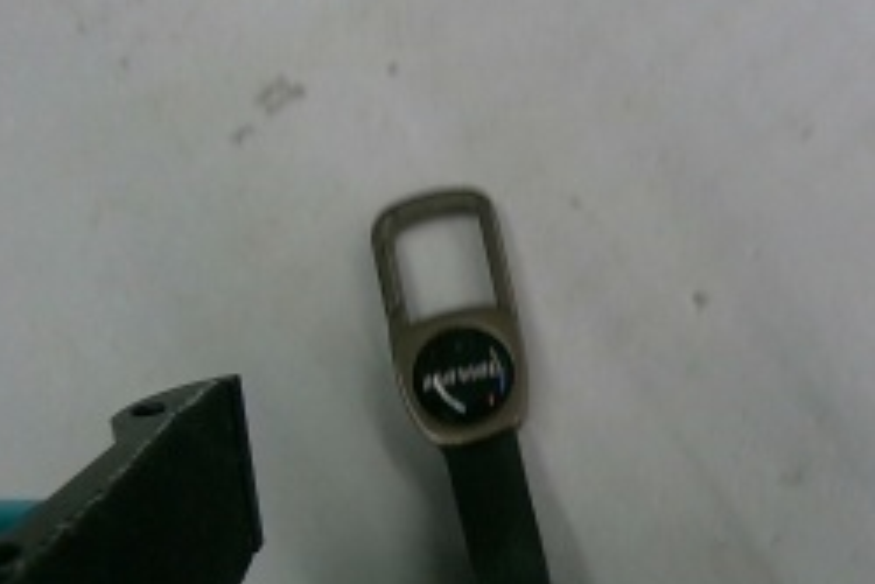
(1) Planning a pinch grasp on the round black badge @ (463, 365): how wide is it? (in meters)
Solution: about 0.015 m
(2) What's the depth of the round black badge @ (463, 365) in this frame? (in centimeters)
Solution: about 11.8 cm
